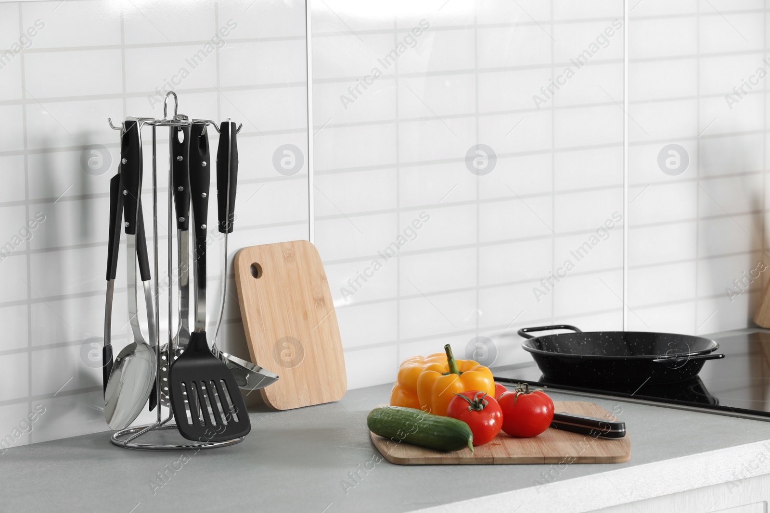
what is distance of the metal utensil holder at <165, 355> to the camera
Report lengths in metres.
1.44 metres.

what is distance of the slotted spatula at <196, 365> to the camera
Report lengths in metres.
1.39 metres.

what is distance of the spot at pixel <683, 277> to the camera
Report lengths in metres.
1.92 metres.

